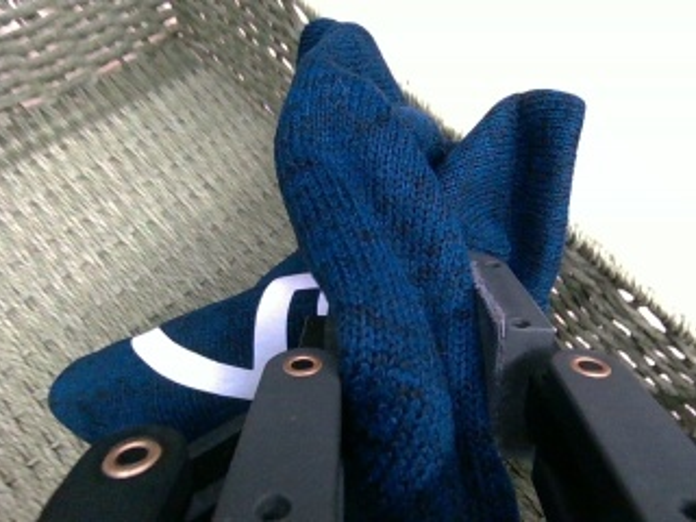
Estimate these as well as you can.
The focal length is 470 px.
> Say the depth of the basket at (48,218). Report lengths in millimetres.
Roughly 281 mm.
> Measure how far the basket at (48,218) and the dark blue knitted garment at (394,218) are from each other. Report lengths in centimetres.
Roughly 26.1 cm in a straight line.
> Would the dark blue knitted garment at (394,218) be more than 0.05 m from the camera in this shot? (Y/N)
Y
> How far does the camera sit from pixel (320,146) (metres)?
0.096 m, roughly.
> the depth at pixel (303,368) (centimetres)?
It's about 7.7 cm away.
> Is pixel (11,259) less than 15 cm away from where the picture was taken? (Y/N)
N
